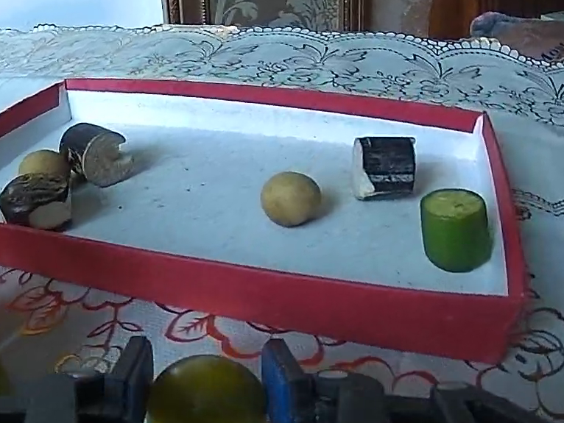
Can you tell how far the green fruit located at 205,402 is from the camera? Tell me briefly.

Around 119 millimetres.

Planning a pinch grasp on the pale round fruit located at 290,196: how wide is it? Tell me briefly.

Close to 30 millimetres.

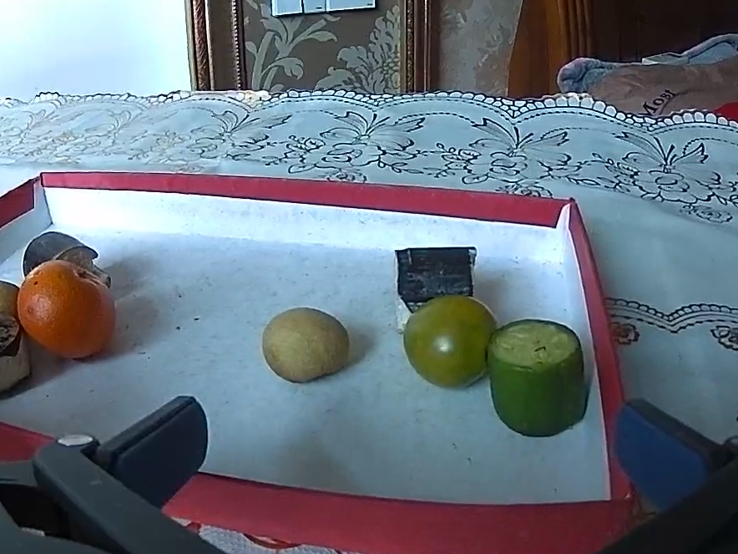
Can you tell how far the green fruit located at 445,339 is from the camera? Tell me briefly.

Around 212 millimetres.

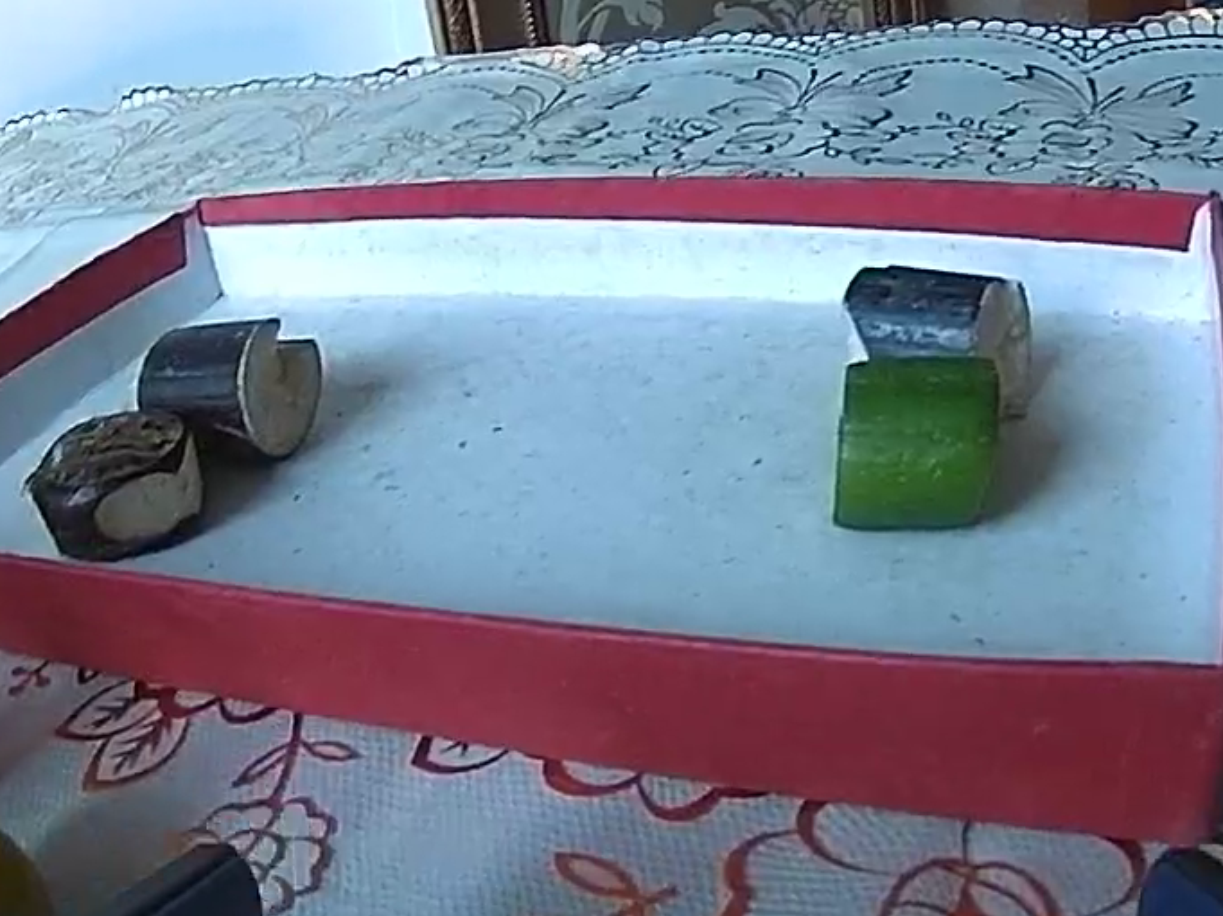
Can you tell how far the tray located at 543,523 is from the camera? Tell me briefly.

Around 277 millimetres.

